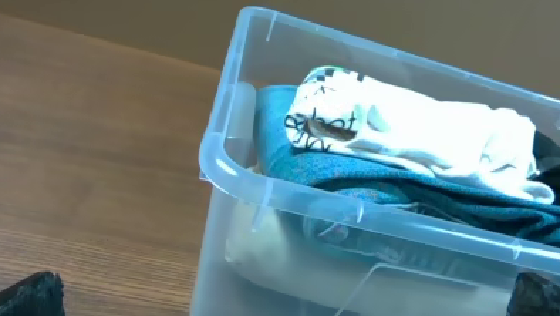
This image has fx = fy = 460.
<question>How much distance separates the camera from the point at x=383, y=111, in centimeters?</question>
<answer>around 26.6 cm</answer>
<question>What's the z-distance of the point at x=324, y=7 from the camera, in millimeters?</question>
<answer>around 555 mm</answer>
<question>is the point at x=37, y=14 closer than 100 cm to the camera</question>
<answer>yes</answer>
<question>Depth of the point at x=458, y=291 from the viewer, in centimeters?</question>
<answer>around 23.9 cm</answer>
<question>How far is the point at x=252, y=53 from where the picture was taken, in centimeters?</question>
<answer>around 41.6 cm</answer>
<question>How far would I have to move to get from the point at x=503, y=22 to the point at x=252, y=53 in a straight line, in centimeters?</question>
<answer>around 35.1 cm</answer>
